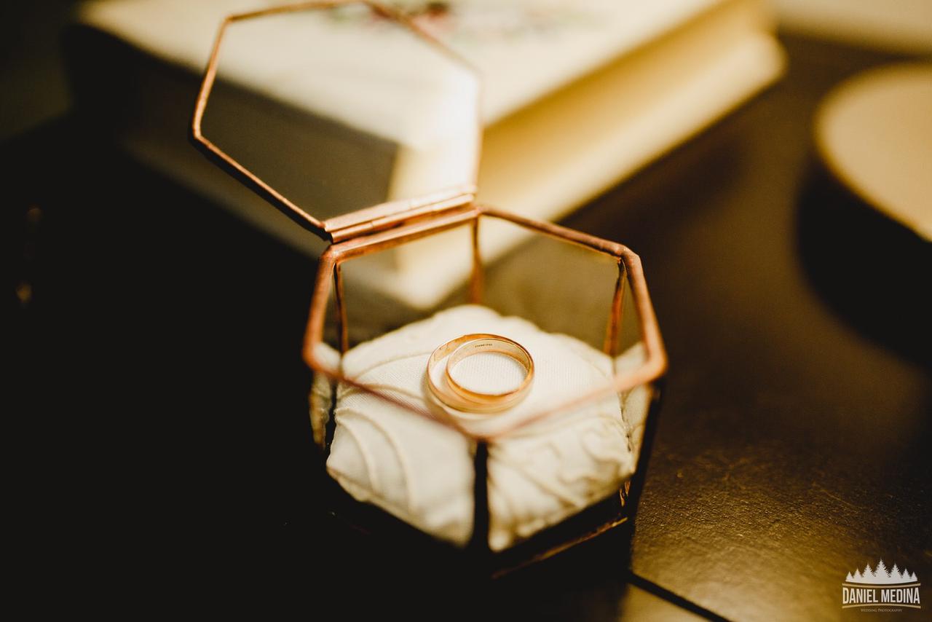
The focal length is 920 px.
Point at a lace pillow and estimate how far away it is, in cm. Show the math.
Location: (445, 456)
Endpoints: (314, 416), (638, 439)
Size in the image = sqrt((638 - 314)^2 + (439 - 416)^2) = 325 px
Physical size ≈ 6.0 cm
Depth = focal length * physical size / size in the image = 920 * 6.0 / 325 = 17.0 cm
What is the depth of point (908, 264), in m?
0.249
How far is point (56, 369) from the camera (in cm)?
24.9
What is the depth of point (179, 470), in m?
0.218
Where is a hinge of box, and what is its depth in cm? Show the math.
Location: (396, 213)
Endpoints: (325, 230), (475, 193)
Size in the image = sqrt((475 - 325)^2 + (230 - 193)^2) = 154 px
Physical size ≈ 3.2 cm
Depth = focal length * physical size / size in the image = 920 * 3.2 / 154 = 19.1 cm
